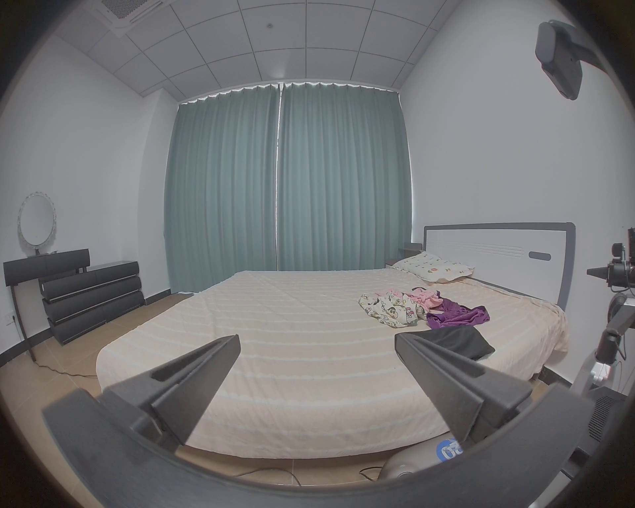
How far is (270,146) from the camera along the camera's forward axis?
183.5cm

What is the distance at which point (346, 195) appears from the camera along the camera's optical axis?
1958mm

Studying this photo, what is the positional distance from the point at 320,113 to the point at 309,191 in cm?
108.1

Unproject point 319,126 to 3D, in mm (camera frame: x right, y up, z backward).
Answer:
(42, 1591, -1842)

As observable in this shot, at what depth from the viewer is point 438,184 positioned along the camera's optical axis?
1447 millimetres

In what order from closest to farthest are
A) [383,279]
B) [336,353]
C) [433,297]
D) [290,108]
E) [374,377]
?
[374,377] → [336,353] → [433,297] → [383,279] → [290,108]

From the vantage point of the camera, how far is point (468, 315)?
1.781ft

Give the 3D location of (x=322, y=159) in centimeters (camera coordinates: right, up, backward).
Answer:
(8.3, 112.7, -189.3)

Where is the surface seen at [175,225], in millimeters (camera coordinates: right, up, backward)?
(-1861, 382, -1868)

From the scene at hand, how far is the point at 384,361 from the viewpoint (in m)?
0.42

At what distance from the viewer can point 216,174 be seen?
1838 millimetres

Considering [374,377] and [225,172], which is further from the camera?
[225,172]

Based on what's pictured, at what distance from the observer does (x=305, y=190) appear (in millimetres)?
1930

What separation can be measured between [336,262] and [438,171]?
1.51 m

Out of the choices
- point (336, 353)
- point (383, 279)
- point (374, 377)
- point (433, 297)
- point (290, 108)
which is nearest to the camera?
point (374, 377)

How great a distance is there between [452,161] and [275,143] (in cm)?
192.7

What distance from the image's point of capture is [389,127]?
185.9cm

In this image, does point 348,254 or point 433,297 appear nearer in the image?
point 433,297

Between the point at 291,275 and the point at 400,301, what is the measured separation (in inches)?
40.85

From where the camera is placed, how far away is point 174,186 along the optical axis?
1813 millimetres

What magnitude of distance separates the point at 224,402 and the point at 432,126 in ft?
8.13

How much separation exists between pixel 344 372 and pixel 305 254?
5.466 ft

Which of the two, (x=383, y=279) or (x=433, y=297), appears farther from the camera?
(x=383, y=279)
